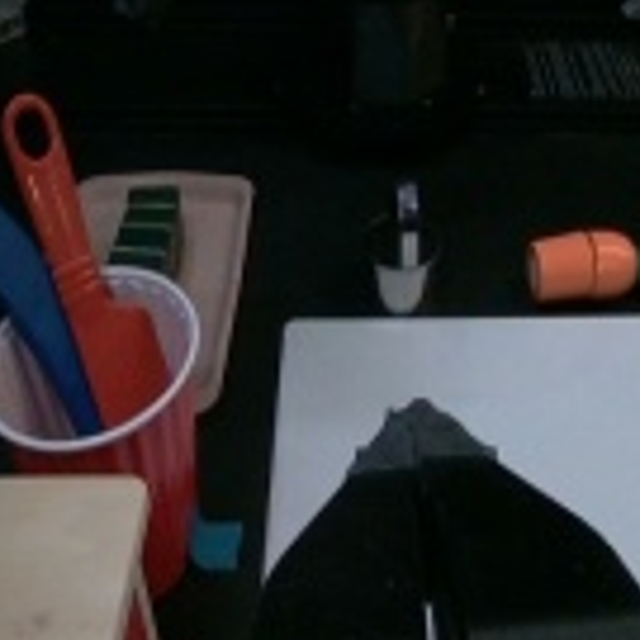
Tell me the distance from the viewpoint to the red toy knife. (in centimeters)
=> About 37.3 cm
